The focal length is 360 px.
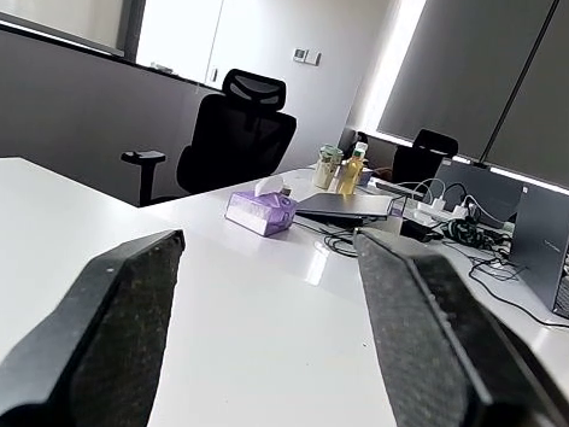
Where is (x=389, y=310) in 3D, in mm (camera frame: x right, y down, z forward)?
(22, 21, 79)

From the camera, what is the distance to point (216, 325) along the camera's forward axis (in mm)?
380

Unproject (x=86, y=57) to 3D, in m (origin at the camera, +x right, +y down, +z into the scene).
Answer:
(-0.771, -0.607, 1.381)

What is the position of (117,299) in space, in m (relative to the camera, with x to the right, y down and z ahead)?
(-0.030, 0.015, 0.063)

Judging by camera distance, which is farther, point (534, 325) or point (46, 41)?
point (46, 41)

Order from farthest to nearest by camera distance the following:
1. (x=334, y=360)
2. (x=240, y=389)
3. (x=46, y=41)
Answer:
(x=46, y=41) > (x=334, y=360) > (x=240, y=389)

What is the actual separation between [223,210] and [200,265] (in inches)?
10.58

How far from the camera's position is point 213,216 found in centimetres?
69.6

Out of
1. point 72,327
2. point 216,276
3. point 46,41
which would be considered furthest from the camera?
point 46,41

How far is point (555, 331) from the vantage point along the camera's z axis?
2.250 ft

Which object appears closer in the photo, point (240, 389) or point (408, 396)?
point (408, 396)

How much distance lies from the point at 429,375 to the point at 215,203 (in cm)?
73.2

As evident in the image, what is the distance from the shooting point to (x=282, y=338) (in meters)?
0.40

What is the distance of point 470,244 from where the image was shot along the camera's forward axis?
1.12 meters

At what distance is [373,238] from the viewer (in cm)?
8.9

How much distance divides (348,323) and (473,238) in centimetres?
79.4

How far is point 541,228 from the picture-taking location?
34.41 inches

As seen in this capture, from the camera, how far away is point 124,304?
2.58 inches

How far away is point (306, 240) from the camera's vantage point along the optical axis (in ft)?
2.41

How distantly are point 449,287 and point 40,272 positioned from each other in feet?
1.37

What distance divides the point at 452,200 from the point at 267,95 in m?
0.93

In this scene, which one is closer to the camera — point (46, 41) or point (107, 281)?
point (107, 281)
